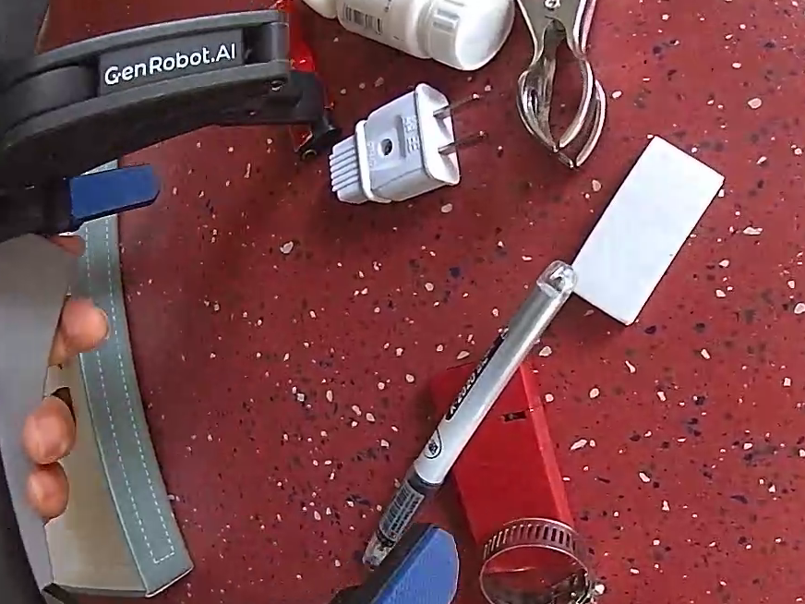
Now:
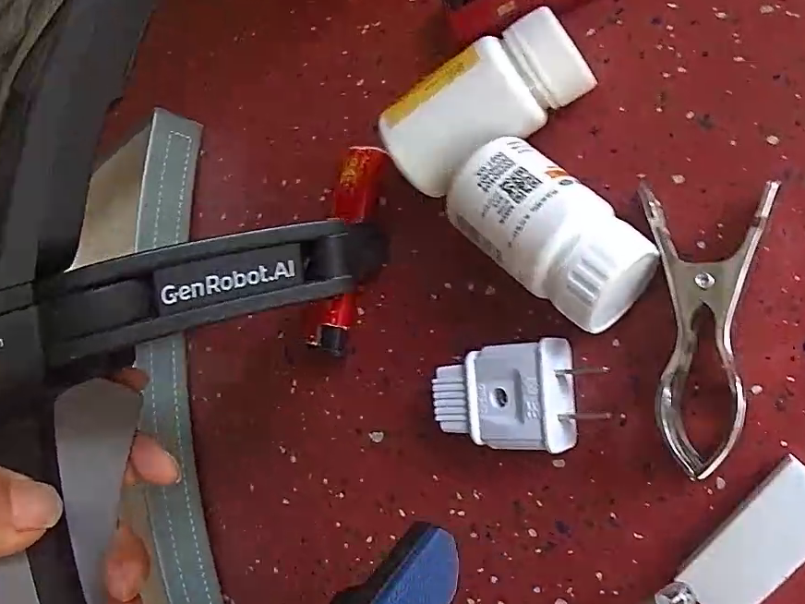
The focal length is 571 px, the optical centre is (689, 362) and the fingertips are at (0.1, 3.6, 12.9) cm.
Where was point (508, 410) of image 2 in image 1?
[393, 155]
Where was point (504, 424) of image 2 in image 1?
[390, 168]
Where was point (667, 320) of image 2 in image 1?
[529, 54]
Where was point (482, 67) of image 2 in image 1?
out of view
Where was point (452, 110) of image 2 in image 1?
out of view
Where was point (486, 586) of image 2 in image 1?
[393, 362]
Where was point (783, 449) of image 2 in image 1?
[649, 139]
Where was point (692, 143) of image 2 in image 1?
out of view
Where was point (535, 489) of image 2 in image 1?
[428, 241]
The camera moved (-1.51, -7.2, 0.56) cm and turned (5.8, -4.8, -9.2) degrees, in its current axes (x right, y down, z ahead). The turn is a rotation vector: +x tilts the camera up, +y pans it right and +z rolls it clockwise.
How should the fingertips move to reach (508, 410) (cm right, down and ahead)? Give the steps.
Same point in image 1: (393, 155)
Lens distortion: too large to triangulate
Estimated depth: about 15.6 cm
Right of the camera: about -5.1 cm
Down from the camera: about 1.4 cm
Offset = (right, down, depth) - fingertips = (-5.1, 1.4, 15.6) - (0.1, 3.6, 12.9) = (-5.2, -2.2, 2.7) cm
If I closed now, would that point be between the fingertips? no
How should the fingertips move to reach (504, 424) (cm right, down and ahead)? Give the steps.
Same point in image 1: (390, 168)
Lens distortion: too large to triangulate
Estimated depth: about 15.5 cm
Right of the camera: about -5.2 cm
Down from the camera: about 1.7 cm
Offset = (right, down, depth) - fingertips = (-5.2, 1.7, 15.5) - (0.1, 3.6, 12.9) = (-5.3, -1.9, 2.6) cm
If I closed now, would that point be between the fingertips? no
